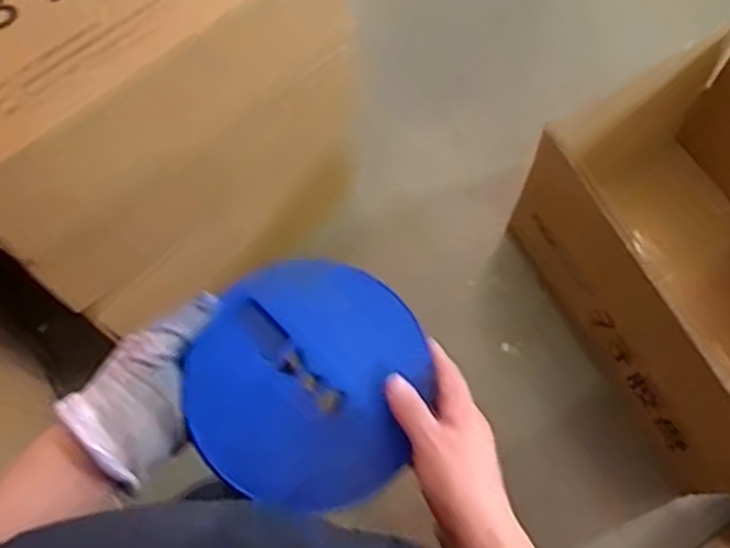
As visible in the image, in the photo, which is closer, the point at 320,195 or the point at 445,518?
the point at 445,518

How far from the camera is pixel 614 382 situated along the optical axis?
1374 millimetres

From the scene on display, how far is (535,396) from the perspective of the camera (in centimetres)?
145.3

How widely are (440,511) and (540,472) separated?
1.053m

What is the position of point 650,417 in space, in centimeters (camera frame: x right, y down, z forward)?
(52.0, 26.1, 134.4)

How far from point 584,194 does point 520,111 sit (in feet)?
2.609

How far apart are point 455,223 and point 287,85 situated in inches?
21.13

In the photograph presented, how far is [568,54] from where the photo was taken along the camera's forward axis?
6.505 feet

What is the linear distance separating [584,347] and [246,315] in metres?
1.017

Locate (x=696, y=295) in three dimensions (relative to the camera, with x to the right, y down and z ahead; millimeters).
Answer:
(707, 46, 1575)

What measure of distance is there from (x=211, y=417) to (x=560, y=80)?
1744mm

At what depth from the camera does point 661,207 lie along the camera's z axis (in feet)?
5.572

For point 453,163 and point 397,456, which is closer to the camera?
point 397,456

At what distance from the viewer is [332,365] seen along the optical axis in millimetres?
531

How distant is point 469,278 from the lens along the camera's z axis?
1498 mm

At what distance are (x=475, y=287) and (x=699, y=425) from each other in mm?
479

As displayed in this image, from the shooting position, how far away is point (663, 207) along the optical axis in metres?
1.700

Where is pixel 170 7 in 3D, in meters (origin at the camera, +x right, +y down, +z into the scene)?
(-0.229, -0.314, 0.870)

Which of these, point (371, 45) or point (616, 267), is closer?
point (616, 267)

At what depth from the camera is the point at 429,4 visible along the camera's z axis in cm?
201.6

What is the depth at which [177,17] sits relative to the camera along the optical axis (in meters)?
0.862

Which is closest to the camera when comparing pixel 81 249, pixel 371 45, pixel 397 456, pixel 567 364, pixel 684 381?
pixel 397 456

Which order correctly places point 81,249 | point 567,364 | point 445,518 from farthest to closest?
point 567,364
point 81,249
point 445,518
